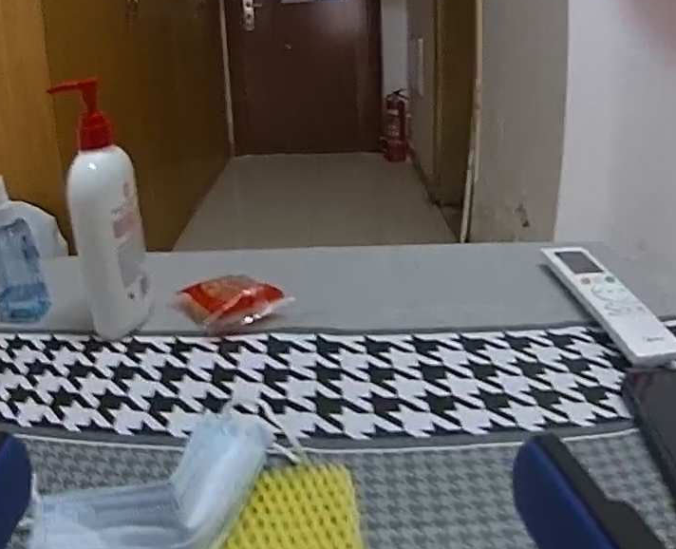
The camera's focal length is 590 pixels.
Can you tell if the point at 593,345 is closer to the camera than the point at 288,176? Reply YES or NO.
YES
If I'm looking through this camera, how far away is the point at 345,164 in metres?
I'd estimate 3.68 meters.
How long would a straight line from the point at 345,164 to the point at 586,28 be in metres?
Close to 2.57 meters.
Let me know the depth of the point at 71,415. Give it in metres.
Looks like 0.35 meters.
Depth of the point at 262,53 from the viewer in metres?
It's roughly 3.65 meters from the lens.
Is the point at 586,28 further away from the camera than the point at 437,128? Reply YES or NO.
NO
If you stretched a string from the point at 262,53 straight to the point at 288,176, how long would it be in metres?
approx 0.91 meters
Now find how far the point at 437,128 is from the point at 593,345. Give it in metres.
That's roughly 2.51 meters.
